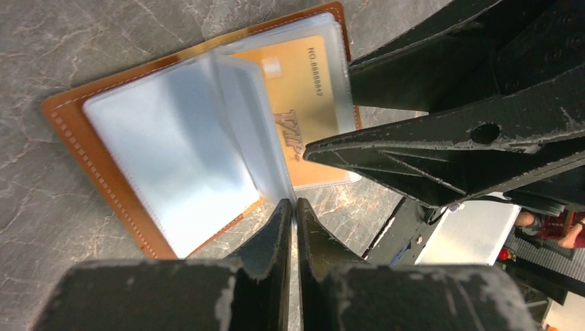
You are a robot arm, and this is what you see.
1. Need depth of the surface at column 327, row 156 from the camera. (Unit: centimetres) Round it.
15cm
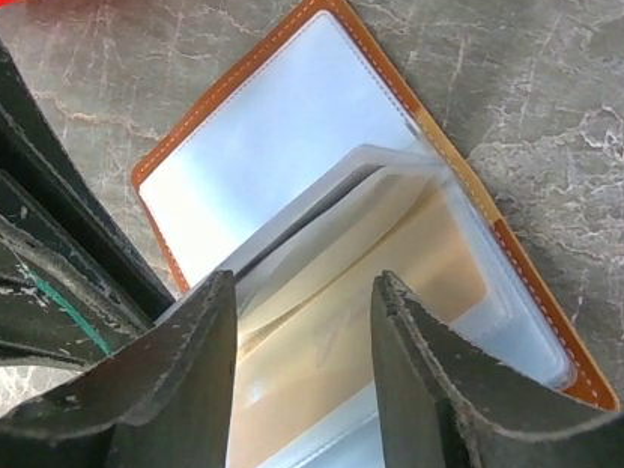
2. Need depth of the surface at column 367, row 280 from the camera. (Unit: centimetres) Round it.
15cm
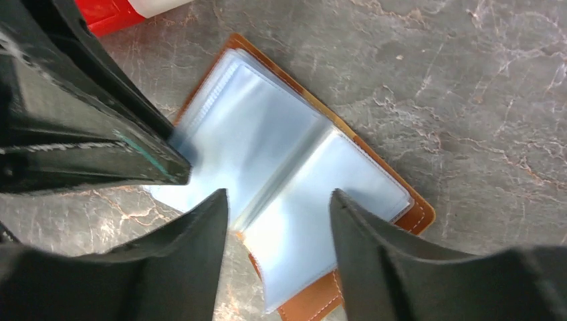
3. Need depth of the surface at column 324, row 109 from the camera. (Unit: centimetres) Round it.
17cm
